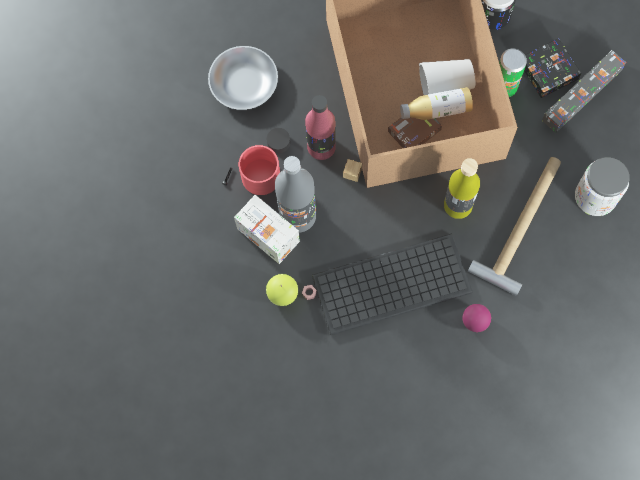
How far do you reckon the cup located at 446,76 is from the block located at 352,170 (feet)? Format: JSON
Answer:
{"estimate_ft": 0.9}
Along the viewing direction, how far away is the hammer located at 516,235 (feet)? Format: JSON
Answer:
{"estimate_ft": 7.7}
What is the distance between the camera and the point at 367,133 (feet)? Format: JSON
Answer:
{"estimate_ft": 8.0}
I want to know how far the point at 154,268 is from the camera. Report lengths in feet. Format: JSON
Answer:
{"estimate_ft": 7.8}
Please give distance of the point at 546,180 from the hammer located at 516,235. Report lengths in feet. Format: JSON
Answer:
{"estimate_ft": 0.4}
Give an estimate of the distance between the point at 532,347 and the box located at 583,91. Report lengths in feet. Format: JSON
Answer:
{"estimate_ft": 1.8}
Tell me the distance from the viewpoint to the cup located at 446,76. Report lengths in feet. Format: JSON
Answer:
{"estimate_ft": 7.9}
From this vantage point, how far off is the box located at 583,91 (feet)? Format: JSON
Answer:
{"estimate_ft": 8.0}
